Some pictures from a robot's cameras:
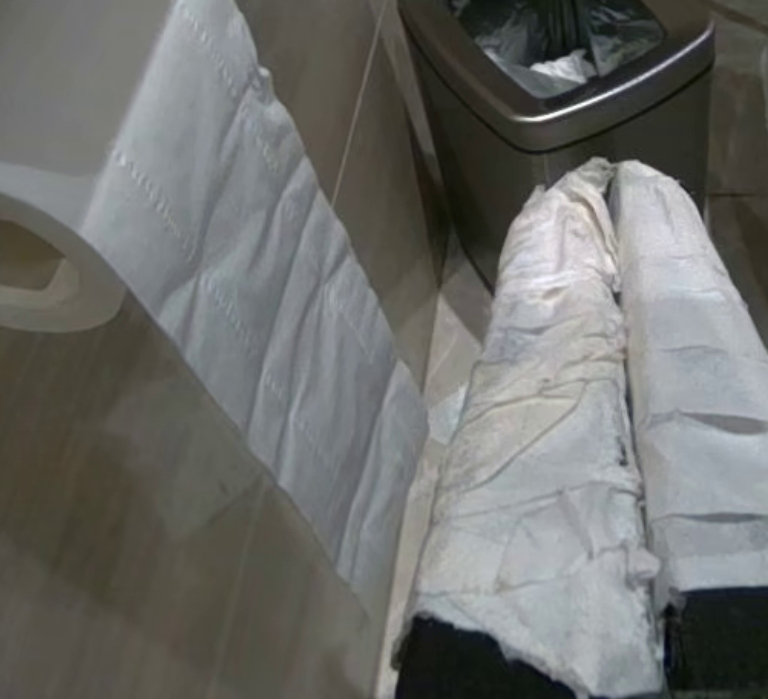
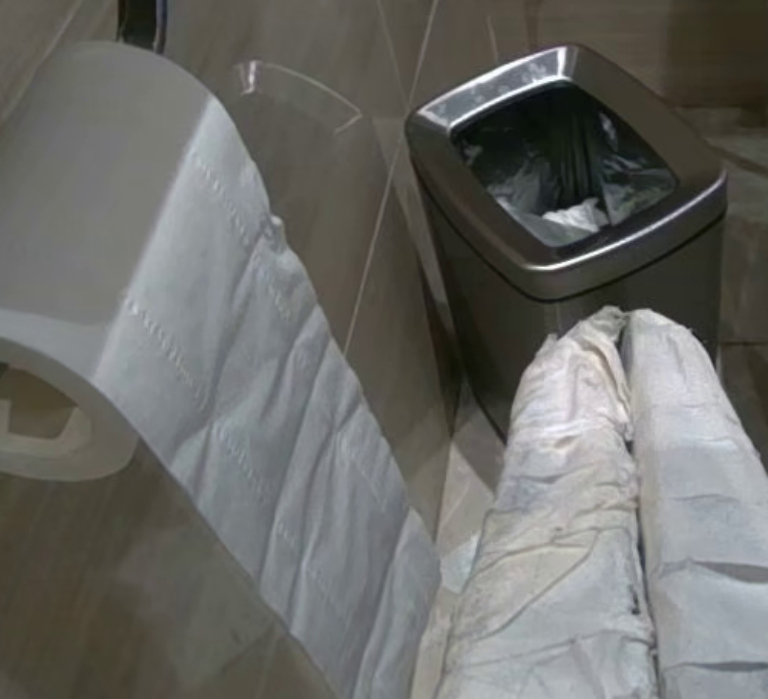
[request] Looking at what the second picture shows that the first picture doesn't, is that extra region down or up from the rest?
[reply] Up.
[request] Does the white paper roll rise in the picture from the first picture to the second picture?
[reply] No.
